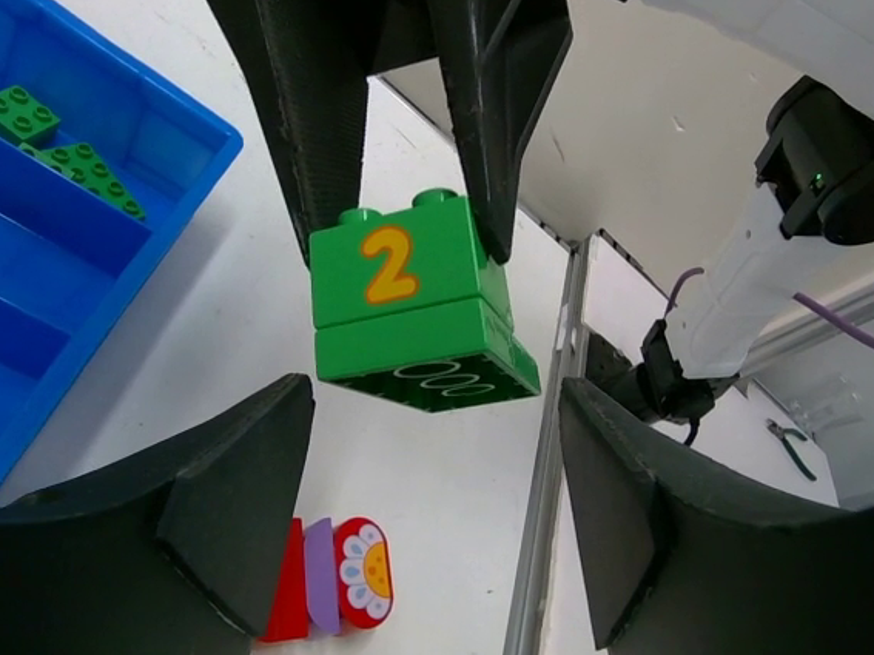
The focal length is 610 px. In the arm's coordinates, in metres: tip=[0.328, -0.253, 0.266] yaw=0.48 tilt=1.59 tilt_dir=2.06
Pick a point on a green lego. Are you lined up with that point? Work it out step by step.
Green lego: at (415, 258)
Going straight down, the gripper lands at: (432, 389)
Error right in the image ≈ -0.031 m
Error up in the image ≈ -0.005 m (as if seen from straight overhead; perspective puts the point's pixel above the landing spot)
Image right, in the arm's axes = (cos(yaw), sin(yaw)) = (cos(0.48), sin(0.48)) = (0.887, 0.462)
Image up, in the arm's axes = (-sin(yaw), cos(yaw)) = (-0.462, 0.887)
Move = error right × image right + error up × image up = -0.031 × (0.887, 0.462) + (-0.005) × (-0.462, 0.887) = (-0.025, -0.019) m
New position = tip + move = (0.328, -0.253) + (-0.025, -0.019) = (0.303, -0.272) m
Distance to move = √((-0.025)² + (-0.019)²) = 0.031 m
Lined up (within 0.02 m)? 0.031 ≥ 0.02, so no
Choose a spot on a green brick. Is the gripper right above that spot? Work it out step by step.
Green brick: at (11, 114)
Going straight down, the gripper lands at: (432, 389)
Error right in the image ≈ -0.168 m
Error up in the image ≈ 0.249 m
Image right, in the arm's axes = (cos(yaw), sin(yaw)) = (cos(0.48), sin(0.48)) = (0.887, 0.462)
Image up, in the arm's axes = (-sin(yaw), cos(yaw)) = (-0.462, 0.887)
Move = error right × image right + error up × image up = -0.168 × (0.887, 0.462) + 0.249 × (-0.462, 0.887) = (-0.264, 0.143) m
New position = tip + move = (0.328, -0.253) + (-0.264, 0.143) = (0.064, -0.110) m
Distance to move = √((-0.264)² + 0.143²) = 0.300 m
Lined up (within 0.02 m)? 0.300 ≥ 0.02, so no
